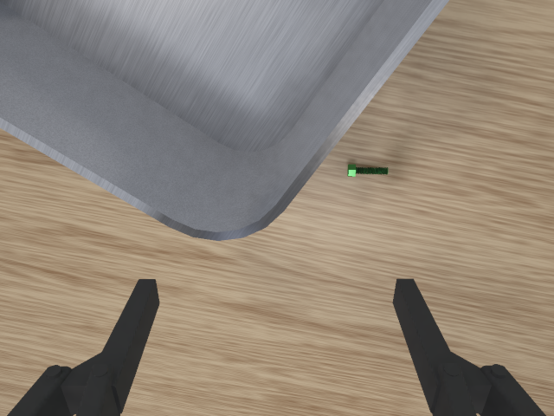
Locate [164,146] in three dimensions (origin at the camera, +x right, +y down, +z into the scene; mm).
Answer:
(-50, -27, 194)

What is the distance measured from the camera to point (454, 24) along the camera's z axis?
0.642 ft

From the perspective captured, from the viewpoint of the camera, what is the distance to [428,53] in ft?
0.663

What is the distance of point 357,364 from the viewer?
29.8 cm

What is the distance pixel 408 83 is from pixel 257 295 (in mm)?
153

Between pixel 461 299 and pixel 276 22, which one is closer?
pixel 276 22

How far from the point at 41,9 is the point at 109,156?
9.8cm

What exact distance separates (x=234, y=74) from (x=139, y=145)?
61 mm

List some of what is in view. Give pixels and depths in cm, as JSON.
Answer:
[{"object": "bolt", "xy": [365, 171], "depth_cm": 22.7}]

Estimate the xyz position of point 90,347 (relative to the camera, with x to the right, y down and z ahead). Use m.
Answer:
(-0.134, 0.100, 0.314)

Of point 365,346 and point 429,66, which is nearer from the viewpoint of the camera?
point 429,66

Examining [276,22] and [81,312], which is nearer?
[276,22]

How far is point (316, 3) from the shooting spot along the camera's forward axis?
19.4 cm

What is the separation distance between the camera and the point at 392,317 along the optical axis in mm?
277

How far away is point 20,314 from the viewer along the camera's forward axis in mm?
305

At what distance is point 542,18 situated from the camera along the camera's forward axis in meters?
0.191

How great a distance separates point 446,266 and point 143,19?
20.8 centimetres

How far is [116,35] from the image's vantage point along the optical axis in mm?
208
